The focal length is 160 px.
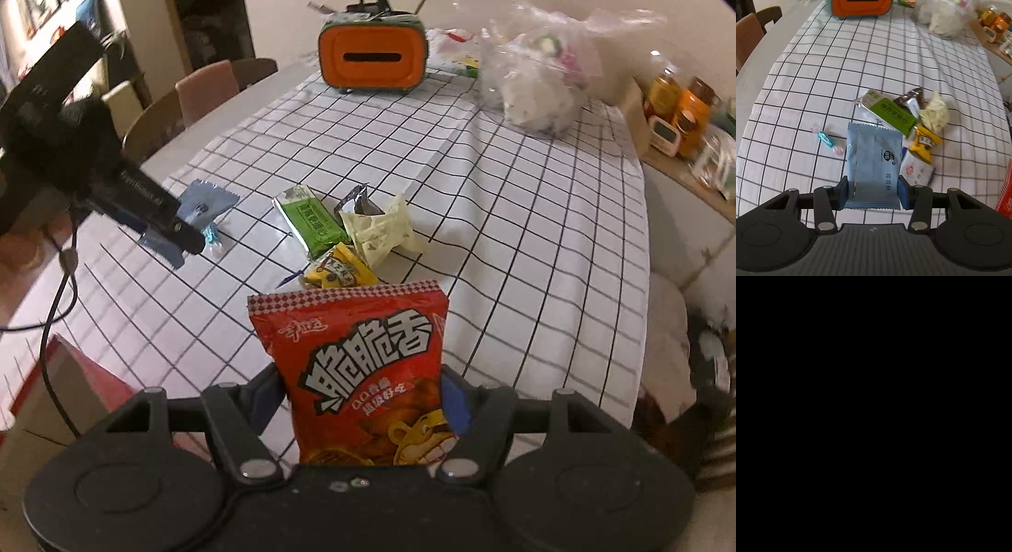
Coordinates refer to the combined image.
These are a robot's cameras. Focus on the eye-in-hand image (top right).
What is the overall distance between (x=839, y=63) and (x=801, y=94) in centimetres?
10.9

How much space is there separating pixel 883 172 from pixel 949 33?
54.0 centimetres

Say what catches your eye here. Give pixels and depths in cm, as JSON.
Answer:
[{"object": "yellow packet", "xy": [925, 142], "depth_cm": 27.0}, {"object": "grey-blue packet", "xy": [874, 161], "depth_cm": 13.9}, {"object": "dark brown wrapper", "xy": [909, 96], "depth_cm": 28.5}, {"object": "teal wrapped candy", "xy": [826, 138], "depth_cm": 25.6}, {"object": "tabletop", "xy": [853, 63], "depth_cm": 32.6}, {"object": "pale crumpled bag", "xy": [934, 112], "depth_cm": 26.5}]

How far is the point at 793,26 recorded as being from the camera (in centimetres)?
34.4

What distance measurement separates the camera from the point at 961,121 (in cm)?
32.9

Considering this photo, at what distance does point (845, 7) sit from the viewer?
330 millimetres

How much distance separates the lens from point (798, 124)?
26.3 cm

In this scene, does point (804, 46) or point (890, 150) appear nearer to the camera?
point (890, 150)

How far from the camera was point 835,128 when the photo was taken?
27.3 cm

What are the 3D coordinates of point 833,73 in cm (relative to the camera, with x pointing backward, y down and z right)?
(-30.9, -13.5, -8.5)

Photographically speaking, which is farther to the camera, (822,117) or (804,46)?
(804,46)

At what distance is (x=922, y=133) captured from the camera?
0.915 feet

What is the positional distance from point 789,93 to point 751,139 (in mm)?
117

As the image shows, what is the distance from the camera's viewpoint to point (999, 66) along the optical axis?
0.56 metres

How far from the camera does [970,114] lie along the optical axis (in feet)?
1.13

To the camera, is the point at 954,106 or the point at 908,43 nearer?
the point at 954,106

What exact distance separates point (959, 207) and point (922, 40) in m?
0.47

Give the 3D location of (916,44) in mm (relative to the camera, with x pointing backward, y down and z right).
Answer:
(-387, -268, 121)
